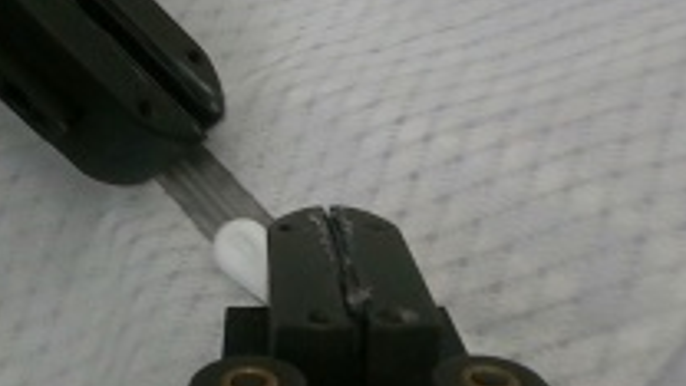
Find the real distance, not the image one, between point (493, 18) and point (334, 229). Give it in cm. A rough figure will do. roughly 8 cm
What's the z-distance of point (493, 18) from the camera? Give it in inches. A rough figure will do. 6 in.
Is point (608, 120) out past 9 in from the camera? no
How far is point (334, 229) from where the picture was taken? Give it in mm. Looks like 93 mm.
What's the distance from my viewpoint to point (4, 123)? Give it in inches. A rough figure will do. Close to 6 in.
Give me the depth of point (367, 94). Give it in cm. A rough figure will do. That's 15 cm.
